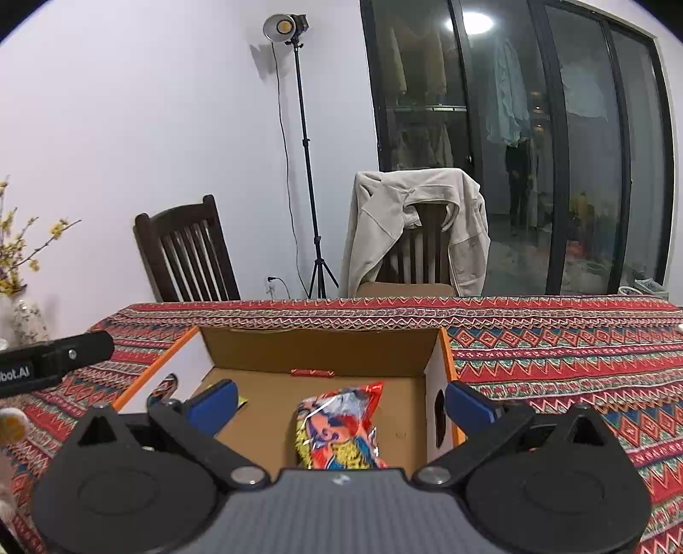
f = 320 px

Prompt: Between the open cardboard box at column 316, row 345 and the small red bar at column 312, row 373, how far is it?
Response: 4.2 cm

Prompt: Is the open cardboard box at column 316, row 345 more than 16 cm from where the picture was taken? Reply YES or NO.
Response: YES

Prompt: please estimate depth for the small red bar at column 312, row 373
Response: 39.8 cm

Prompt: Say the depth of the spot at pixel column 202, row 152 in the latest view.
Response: 100.7 cm

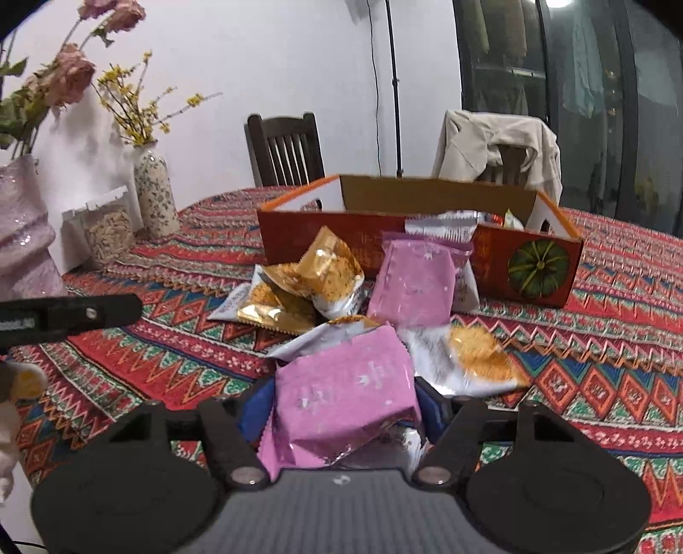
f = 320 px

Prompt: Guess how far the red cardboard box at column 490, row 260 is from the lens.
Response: 25.3 cm

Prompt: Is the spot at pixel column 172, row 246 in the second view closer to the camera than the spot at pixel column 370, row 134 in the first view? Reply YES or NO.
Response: YES

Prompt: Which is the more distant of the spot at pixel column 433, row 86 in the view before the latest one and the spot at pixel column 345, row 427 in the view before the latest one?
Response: the spot at pixel column 433, row 86 in the view before the latest one

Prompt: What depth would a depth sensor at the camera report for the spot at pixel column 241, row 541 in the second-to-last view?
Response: 3.8 cm

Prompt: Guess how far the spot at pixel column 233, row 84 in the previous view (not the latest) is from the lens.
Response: 114.1 cm

